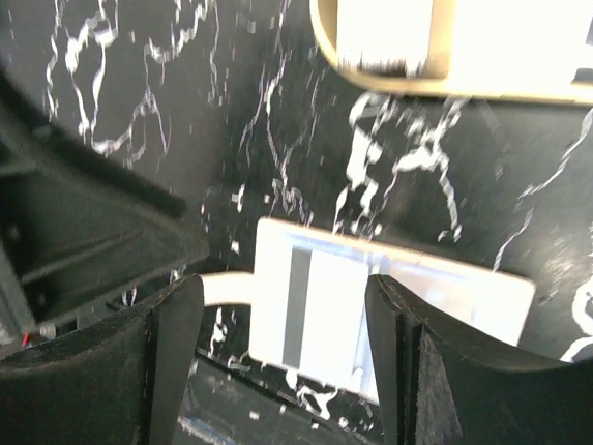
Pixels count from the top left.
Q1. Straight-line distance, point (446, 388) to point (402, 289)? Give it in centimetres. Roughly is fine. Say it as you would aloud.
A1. five centimetres

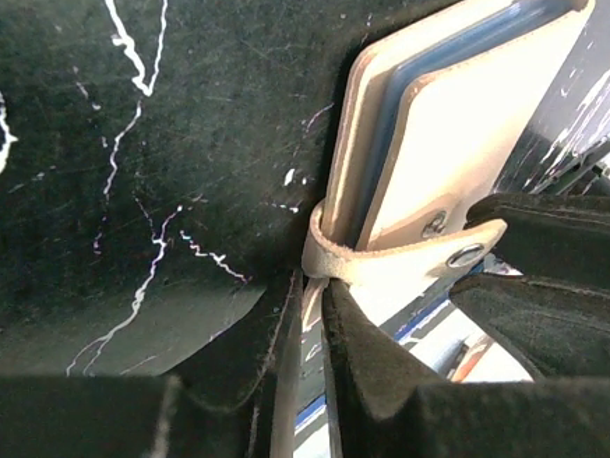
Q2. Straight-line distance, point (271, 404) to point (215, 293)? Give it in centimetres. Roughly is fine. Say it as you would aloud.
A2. five centimetres

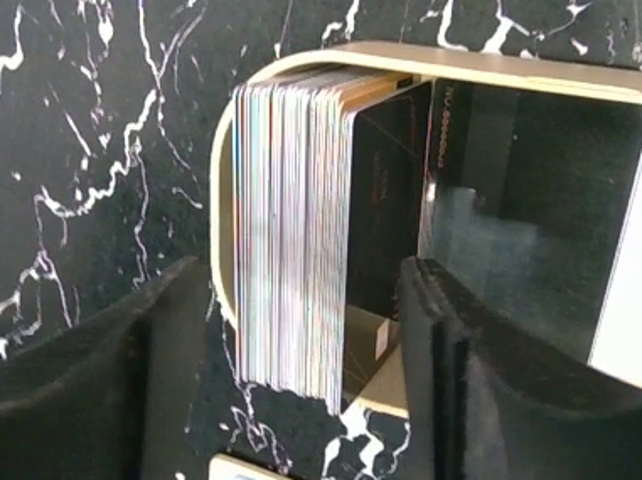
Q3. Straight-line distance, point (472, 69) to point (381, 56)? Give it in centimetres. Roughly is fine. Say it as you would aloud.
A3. two centimetres

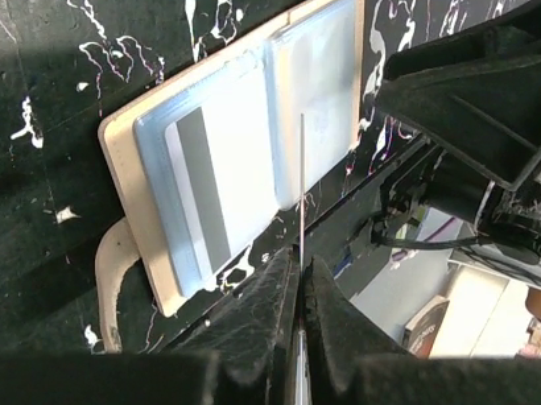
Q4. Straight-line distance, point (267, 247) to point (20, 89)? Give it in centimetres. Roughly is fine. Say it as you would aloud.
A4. seventeen centimetres

